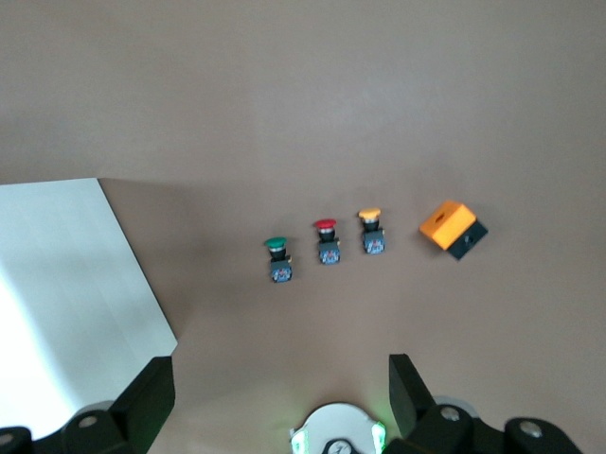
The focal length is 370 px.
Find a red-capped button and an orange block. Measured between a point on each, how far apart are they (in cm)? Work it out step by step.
Red-capped button: pixel (323, 224), depth: about 64.4 cm
Orange block: pixel (453, 218), depth: about 59.2 cm
Offset in the image plane: about 20.8 cm
Depth offset = 64.4 - 59.2 = 5.2 cm
Straight-line distance = sqrt(offset in the image plane^2 + depth offset^2) = sqrt(20.8^2 + 5.2^2) = 21.4 cm
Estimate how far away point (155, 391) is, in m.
0.131
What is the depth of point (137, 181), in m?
0.663
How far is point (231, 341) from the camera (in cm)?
72.1
